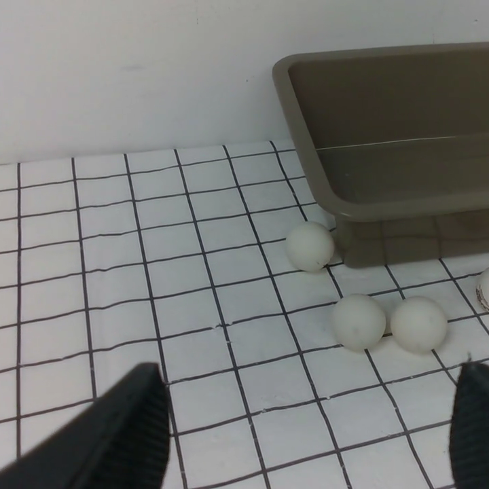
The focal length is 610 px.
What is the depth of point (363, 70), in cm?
58.4
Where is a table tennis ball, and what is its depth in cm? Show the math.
Location: (418, 321)
Opposite edges: (399, 305), (439, 345)
Size in the image = √((439 − 399)² + (345 − 305)²) = 57 px
Physical size ≈ 4.0 cm
Distance from the camera = focal length × physical size / size in the image = 610 × 4.0 / 57 = 42.8 cm
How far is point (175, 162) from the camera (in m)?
0.598
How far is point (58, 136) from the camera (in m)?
0.582
